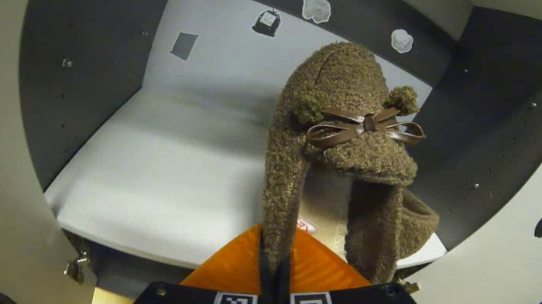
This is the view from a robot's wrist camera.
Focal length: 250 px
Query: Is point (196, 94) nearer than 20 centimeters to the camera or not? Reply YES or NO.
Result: NO.
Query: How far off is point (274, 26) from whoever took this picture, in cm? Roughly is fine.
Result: 27 centimeters.
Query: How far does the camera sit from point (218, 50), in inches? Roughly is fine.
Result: 11 inches.
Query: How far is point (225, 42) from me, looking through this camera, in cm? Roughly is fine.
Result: 28 centimeters.
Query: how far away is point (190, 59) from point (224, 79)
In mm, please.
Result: 55 millimeters.
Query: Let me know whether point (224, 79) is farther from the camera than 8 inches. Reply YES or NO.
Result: YES.
